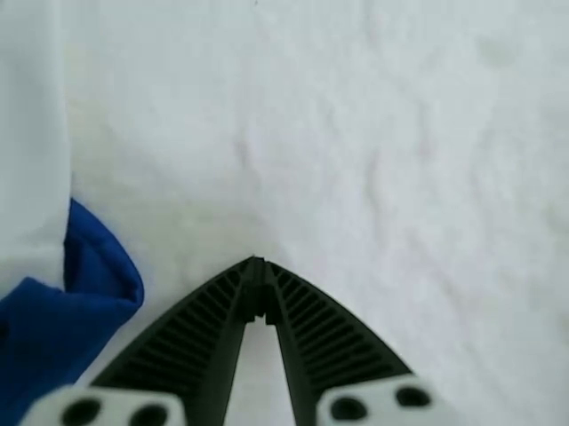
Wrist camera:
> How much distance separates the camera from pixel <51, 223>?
~111 mm
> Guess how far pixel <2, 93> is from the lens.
~111 mm
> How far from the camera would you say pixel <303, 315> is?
~98 mm
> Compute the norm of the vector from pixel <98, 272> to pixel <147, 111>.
~49 mm
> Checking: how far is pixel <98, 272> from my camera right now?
~116 mm
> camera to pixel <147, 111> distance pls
~118 mm
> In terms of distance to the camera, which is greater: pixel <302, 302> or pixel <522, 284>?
pixel <522, 284>
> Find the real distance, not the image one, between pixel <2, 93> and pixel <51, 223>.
~39 mm
